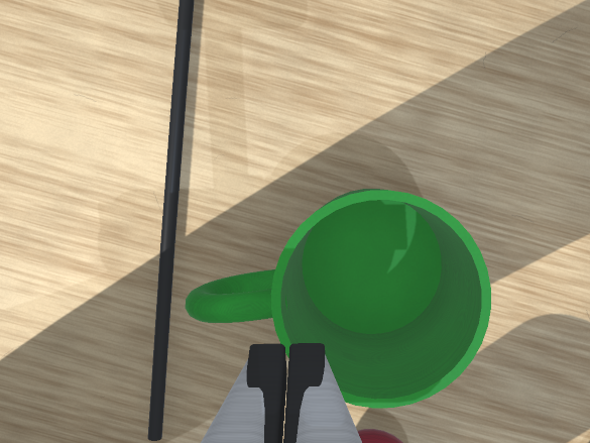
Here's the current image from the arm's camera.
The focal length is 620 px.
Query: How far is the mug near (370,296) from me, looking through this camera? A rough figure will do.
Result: The camera is 27 centimeters from the mug near (370,296).
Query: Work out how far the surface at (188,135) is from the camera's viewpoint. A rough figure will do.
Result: 28 centimeters, roughly.
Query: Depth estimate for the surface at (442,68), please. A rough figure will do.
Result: Depth: 27 centimeters.
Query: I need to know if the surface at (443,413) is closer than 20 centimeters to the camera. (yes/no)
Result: No.
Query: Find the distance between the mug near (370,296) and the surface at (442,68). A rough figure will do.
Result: The distance is about 11 centimeters.
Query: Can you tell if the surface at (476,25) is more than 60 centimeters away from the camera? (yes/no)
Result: No.
